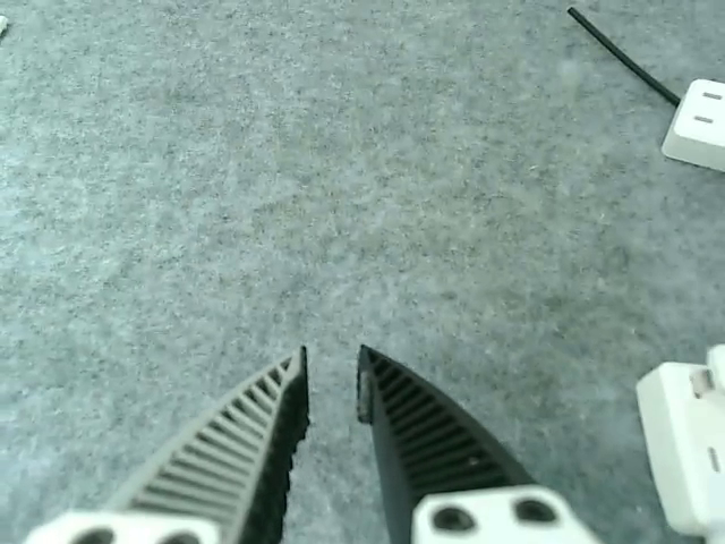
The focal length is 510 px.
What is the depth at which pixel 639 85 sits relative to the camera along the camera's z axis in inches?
9.70

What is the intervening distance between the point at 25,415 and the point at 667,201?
0.864 ft

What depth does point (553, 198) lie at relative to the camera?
0.22 m

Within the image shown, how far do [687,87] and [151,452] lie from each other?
281 mm

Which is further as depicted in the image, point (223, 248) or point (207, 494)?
point (223, 248)

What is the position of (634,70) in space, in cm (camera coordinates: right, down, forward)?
(13.2, -9.7, 24.7)

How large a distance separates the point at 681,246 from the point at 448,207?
0.09m

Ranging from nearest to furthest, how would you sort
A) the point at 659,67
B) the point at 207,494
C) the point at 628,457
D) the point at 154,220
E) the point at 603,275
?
the point at 207,494
the point at 628,457
the point at 603,275
the point at 154,220
the point at 659,67

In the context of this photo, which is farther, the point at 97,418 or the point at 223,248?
the point at 223,248

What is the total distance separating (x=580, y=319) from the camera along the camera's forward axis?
190mm

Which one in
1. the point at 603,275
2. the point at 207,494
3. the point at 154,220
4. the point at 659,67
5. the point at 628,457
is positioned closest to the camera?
the point at 207,494

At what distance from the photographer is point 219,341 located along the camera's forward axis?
0.19 metres

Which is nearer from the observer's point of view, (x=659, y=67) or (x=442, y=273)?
(x=442, y=273)

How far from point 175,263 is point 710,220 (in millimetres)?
220

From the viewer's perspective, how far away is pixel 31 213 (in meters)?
0.23

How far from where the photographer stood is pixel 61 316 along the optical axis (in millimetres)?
202

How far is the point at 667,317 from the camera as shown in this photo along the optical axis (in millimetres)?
189

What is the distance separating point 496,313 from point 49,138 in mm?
226

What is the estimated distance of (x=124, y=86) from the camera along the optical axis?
26.4 centimetres

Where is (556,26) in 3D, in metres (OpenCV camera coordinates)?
(0.103, -0.129, 0.269)

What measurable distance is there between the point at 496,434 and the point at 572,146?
13.4cm

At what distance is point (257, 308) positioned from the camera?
0.20 m

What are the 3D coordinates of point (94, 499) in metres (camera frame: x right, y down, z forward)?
(-0.088, 0.075, 0.170)
